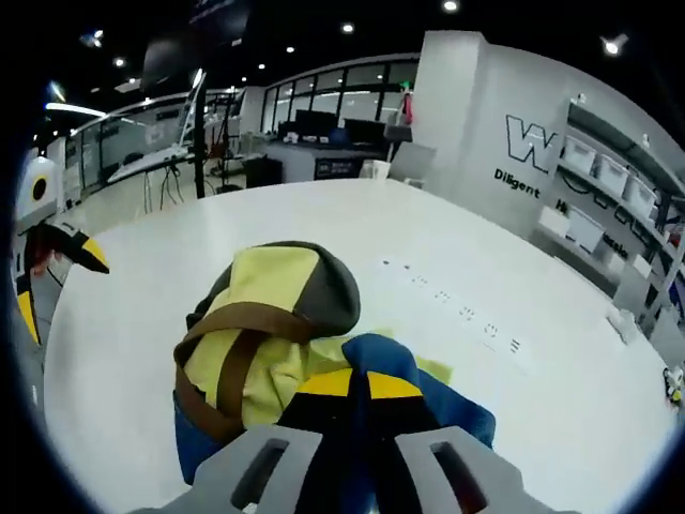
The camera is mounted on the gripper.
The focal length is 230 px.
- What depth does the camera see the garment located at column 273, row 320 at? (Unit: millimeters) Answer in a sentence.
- In this image, the depth of the garment located at column 273, row 320 is roughly 141 millimetres.
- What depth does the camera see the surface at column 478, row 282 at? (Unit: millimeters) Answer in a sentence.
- In this image, the depth of the surface at column 478, row 282 is roughly 349 millimetres.
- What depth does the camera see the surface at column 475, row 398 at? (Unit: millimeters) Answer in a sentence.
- In this image, the depth of the surface at column 475, row 398 is roughly 171 millimetres.
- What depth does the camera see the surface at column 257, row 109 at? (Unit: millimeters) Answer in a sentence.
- In this image, the depth of the surface at column 257, row 109 is roughly 4941 millimetres.
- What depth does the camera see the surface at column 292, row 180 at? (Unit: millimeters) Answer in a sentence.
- In this image, the depth of the surface at column 292, row 180 is roughly 2222 millimetres.
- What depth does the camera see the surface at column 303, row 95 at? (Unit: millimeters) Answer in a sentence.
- In this image, the depth of the surface at column 303, row 95 is roughly 4170 millimetres.
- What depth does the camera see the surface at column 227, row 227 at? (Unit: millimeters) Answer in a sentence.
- In this image, the depth of the surface at column 227, row 227 is roughly 375 millimetres.
